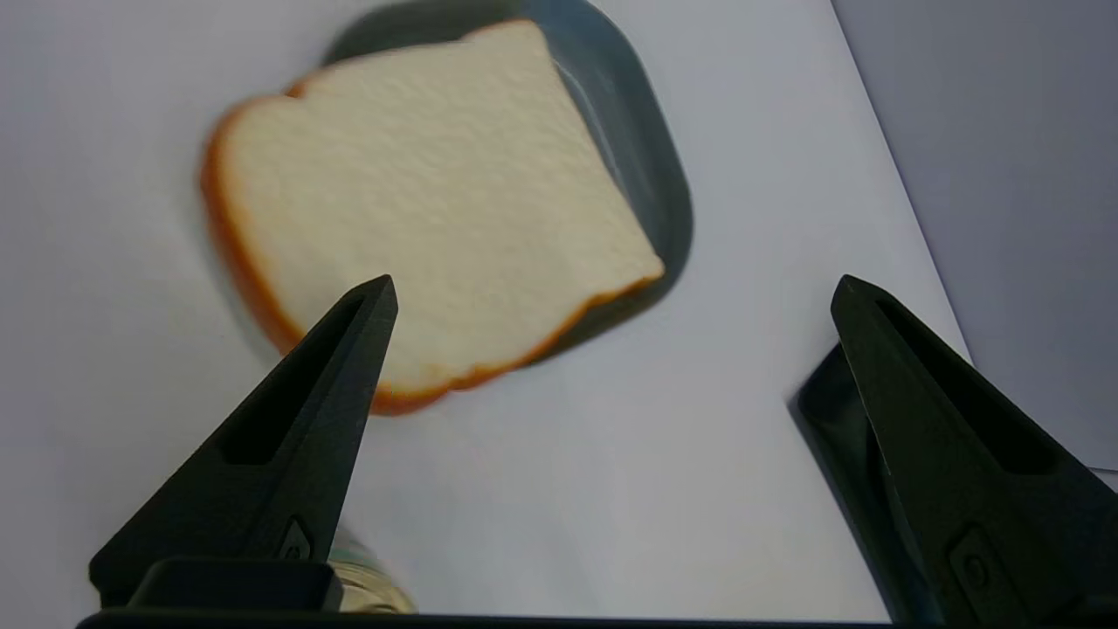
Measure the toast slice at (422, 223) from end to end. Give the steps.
True size ≈ 10.1 cm
Edge pixels: (338, 63), (501, 373)
Size in the image = sqrt((501 - 338)^2 + (373 - 63)^2) = 350 px
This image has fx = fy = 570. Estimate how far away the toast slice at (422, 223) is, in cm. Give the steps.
Depth = focal length * true size / size in the image = 570 * 10.1 / 350 = 16.4 cm
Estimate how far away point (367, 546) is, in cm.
20.2
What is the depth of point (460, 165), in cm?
17.7
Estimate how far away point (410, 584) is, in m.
0.21
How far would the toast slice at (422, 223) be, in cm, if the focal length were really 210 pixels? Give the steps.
Depth = focal length * true size / size in the image = 210 * 10.1 / 350 = 6.1 cm
